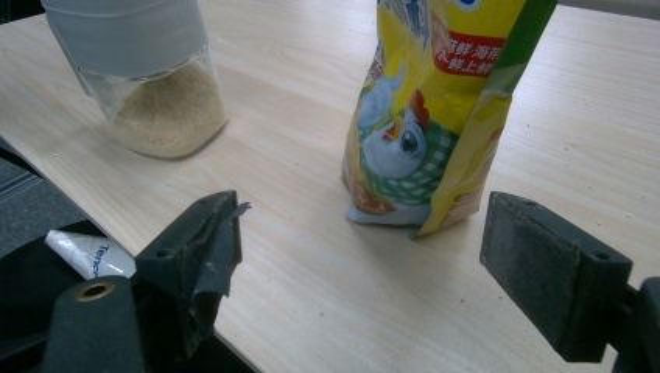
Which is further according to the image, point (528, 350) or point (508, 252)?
point (528, 350)

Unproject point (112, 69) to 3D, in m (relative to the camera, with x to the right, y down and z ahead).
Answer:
(-0.126, -0.069, 0.196)

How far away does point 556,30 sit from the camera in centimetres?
39.6

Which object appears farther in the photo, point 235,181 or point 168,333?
point 235,181

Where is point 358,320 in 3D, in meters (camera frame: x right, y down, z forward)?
(0.014, 0.064, 0.159)

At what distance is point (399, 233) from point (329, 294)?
2.16 inches

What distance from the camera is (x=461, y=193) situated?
0.154m

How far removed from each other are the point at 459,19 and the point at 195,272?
0.092 m

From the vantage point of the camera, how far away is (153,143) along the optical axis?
24.0 centimetres

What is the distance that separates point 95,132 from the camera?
28.3cm

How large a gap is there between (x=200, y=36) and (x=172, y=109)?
52mm

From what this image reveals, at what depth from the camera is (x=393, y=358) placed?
5.76 inches

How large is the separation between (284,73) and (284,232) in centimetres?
20.1

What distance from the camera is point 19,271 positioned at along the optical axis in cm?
23.3

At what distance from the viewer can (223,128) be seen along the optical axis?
0.913 feet

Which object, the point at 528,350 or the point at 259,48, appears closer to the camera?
the point at 528,350

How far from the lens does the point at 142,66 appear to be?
0.196 meters
